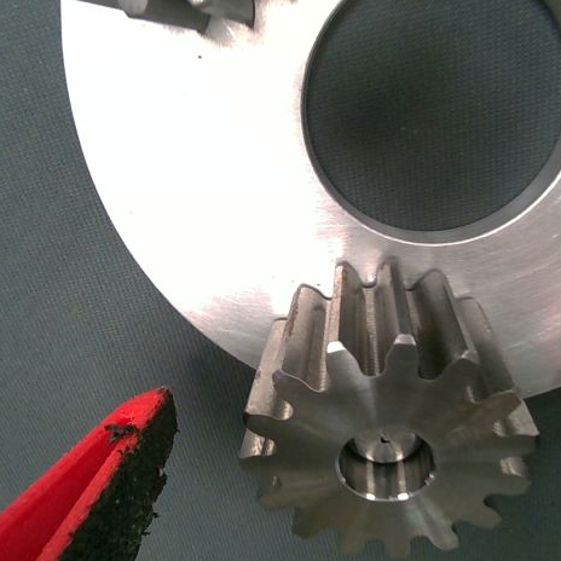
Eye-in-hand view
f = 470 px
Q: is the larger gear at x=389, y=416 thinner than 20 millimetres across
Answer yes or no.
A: No
